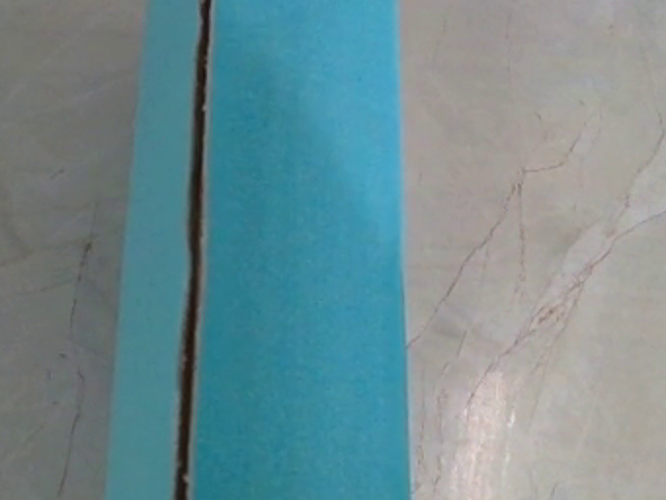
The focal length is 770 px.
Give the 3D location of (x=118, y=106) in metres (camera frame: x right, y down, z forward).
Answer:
(-0.064, -0.042, 0.224)

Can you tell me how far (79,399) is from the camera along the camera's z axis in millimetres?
190

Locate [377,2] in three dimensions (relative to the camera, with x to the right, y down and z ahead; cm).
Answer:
(0.5, -2.9, 9.4)

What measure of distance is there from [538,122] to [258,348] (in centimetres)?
21.8

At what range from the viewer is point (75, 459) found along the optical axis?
18.4 centimetres

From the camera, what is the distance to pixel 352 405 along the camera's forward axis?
3.00 inches

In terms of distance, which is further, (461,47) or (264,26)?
(461,47)

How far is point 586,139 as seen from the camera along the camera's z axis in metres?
0.28

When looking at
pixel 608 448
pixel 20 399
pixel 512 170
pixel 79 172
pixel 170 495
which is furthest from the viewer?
pixel 512 170

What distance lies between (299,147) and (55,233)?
14.0 cm

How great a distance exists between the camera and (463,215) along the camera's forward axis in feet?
0.81

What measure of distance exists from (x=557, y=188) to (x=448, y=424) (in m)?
0.09

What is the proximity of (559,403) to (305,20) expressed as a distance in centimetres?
17.6

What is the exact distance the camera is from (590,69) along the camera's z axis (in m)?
0.29

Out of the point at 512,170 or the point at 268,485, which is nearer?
the point at 268,485

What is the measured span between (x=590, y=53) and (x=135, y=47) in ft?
0.54

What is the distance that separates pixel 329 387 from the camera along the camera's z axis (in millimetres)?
76

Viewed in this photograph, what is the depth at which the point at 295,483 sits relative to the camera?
7.2 cm

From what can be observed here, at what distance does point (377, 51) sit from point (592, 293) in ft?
0.60

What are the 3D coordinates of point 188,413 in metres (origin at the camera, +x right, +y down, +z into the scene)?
(-0.014, 0.016, 0.072)

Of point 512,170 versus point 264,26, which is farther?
point 512,170

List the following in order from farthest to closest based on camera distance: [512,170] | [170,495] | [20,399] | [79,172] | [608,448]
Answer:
[512,170]
[608,448]
[79,172]
[20,399]
[170,495]

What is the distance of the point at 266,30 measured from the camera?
88 mm
